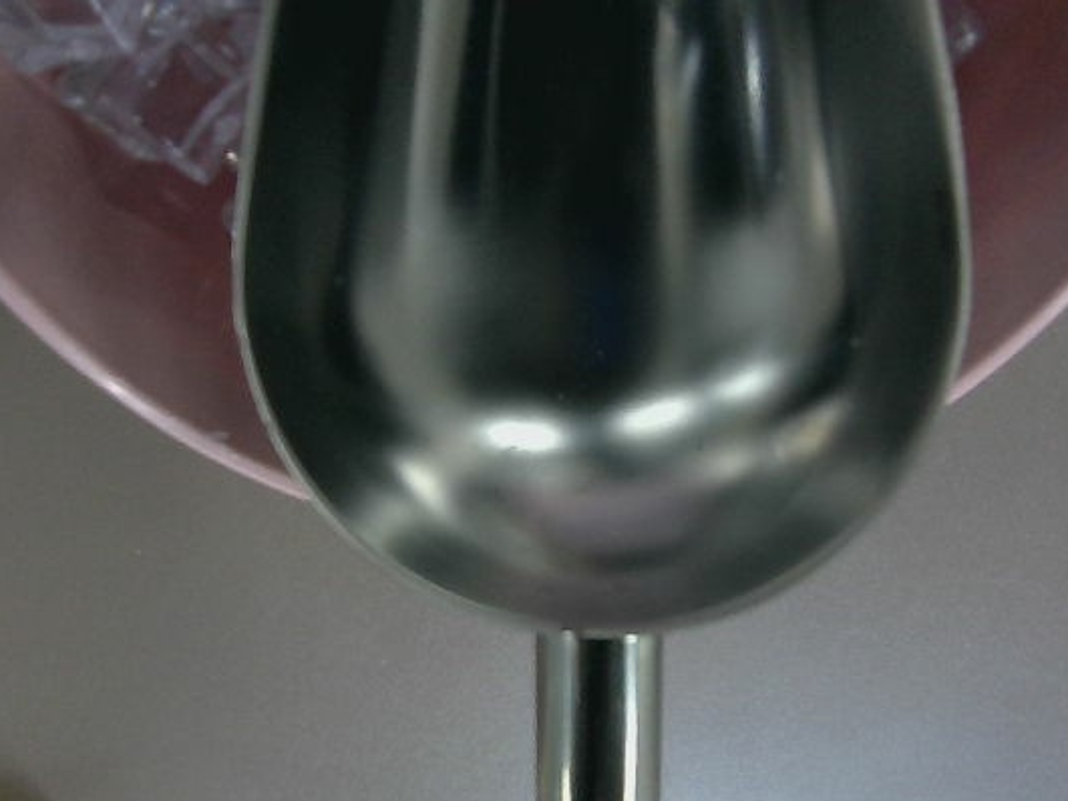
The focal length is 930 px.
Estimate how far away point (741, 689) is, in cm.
30.7
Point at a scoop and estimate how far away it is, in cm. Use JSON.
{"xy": [602, 272], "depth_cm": 11.2}
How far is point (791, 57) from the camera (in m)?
0.111
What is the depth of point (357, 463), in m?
0.121
